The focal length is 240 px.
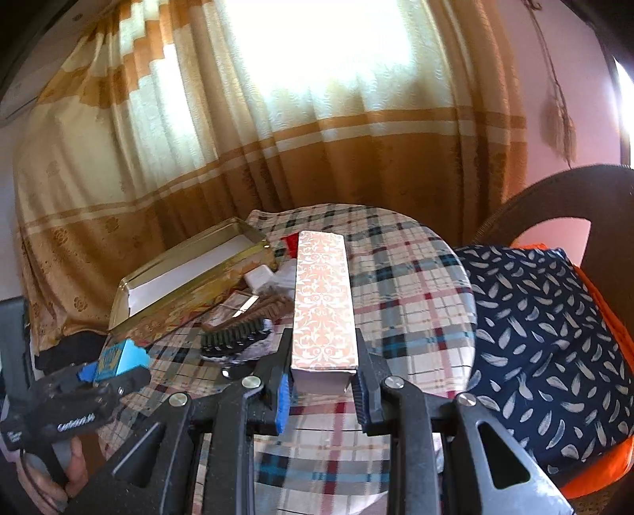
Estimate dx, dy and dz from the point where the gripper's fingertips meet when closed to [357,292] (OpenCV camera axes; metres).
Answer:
(0.040, -0.015, 0.139)

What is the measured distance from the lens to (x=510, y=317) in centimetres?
23.8

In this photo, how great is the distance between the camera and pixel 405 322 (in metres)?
0.209

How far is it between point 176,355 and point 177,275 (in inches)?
8.32

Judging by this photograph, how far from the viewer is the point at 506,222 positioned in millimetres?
369

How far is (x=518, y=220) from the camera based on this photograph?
35.9 cm

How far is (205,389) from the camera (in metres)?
0.203

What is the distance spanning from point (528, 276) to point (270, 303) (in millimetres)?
381

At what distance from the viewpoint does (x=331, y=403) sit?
164 mm

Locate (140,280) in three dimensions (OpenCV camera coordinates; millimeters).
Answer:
(-367, 14, 400)

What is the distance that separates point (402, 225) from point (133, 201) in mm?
1389

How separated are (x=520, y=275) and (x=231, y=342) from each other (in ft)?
1.323

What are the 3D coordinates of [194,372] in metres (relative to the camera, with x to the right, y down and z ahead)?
(-0.138, 0.108, 0.226)

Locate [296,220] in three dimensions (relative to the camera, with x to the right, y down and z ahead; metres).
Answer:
(-0.047, -0.106, 0.487)

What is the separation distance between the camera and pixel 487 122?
0.329 meters

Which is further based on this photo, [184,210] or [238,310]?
[184,210]

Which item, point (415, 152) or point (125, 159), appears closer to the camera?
point (415, 152)

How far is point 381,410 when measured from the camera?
2.65 inches

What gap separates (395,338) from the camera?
198 millimetres

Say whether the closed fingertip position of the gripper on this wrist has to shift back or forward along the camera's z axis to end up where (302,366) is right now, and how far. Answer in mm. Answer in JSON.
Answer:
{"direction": "back", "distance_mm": 49}

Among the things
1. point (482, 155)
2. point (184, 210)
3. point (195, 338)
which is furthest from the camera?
point (184, 210)

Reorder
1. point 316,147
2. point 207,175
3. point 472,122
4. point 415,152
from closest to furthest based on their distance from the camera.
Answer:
point 472,122 → point 415,152 → point 316,147 → point 207,175

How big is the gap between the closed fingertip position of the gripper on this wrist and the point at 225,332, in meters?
0.121

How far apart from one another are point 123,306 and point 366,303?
1.362 feet

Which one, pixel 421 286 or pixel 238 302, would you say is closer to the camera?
pixel 421 286

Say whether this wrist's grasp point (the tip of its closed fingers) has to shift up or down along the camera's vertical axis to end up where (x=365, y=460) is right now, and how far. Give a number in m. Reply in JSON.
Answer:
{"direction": "down", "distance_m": 0.083}

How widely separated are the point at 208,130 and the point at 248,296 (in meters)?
0.784
